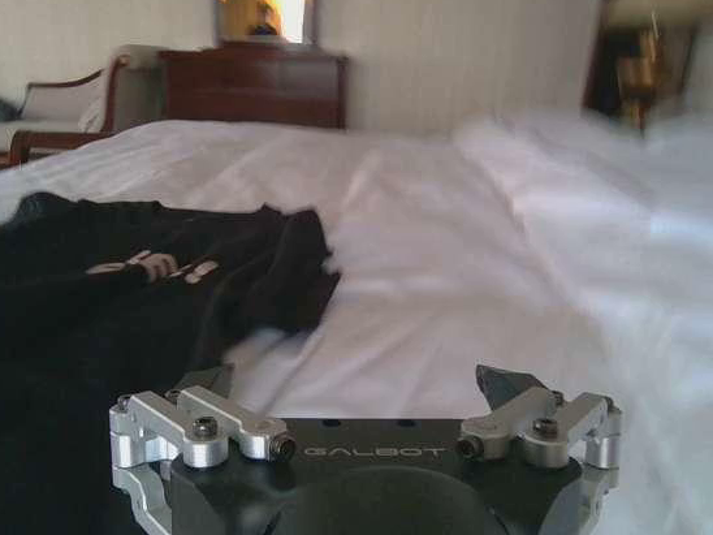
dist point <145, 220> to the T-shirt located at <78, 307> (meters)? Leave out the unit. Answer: 0.28
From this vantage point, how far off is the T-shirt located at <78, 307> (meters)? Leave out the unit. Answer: 0.44
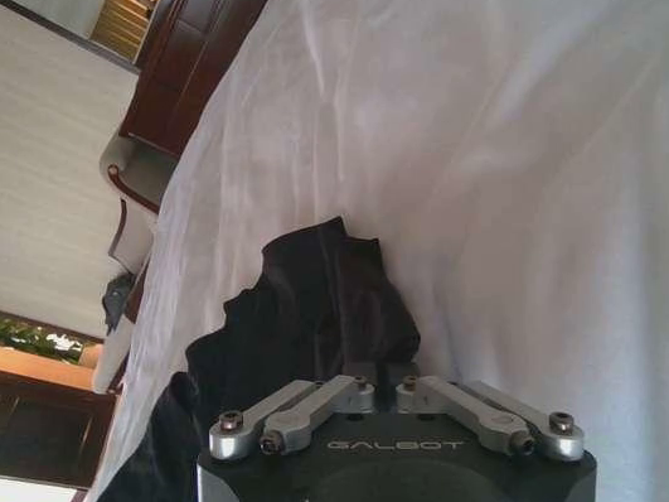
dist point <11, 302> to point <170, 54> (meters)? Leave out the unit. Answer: 2.59
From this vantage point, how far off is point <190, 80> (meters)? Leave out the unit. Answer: 2.77
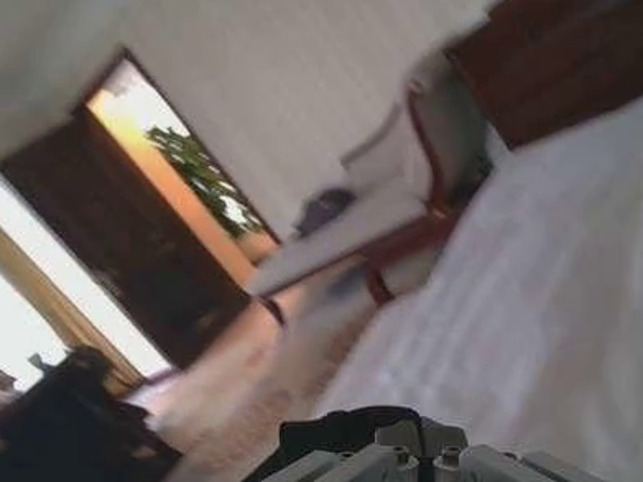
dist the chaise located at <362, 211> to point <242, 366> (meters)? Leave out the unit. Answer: 1.25
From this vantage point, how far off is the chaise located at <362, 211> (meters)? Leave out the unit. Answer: 3.77
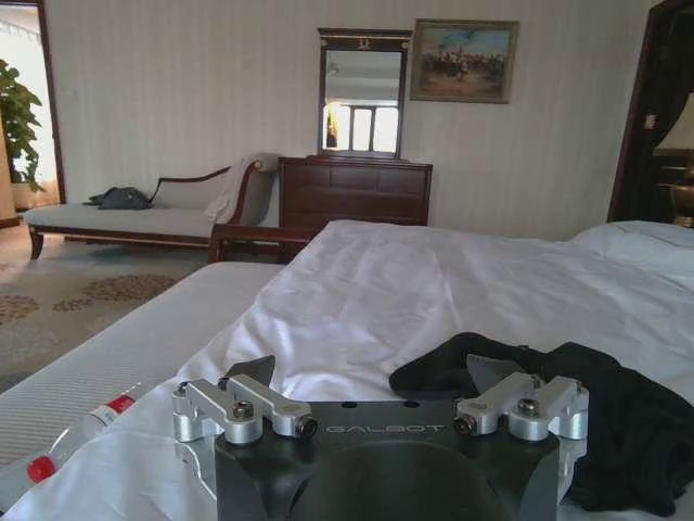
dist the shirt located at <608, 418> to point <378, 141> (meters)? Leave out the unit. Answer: 3.34
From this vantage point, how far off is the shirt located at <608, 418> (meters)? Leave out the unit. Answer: 0.41
